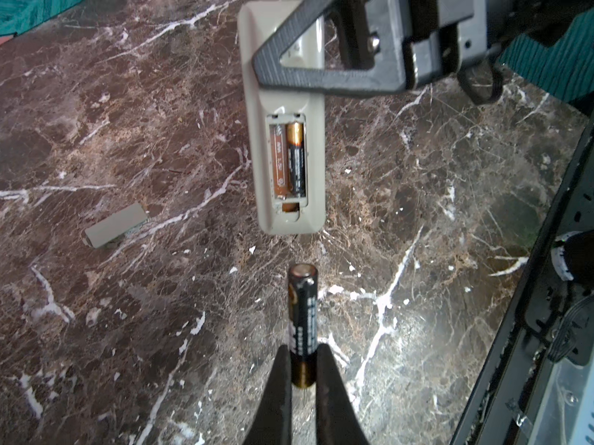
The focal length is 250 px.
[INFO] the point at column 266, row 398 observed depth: 3 inches
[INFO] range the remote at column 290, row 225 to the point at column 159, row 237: 7 inches
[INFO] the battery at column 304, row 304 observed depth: 3 inches
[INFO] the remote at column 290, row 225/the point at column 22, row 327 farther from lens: The point at column 22, row 327
